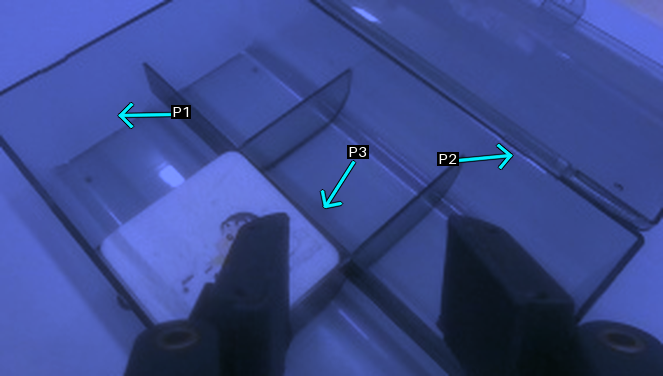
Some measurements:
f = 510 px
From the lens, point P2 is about 174 millimetres away.
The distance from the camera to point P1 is 215 millimetres.
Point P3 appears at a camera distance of 203 millimetres.
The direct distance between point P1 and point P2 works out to 156 millimetres.
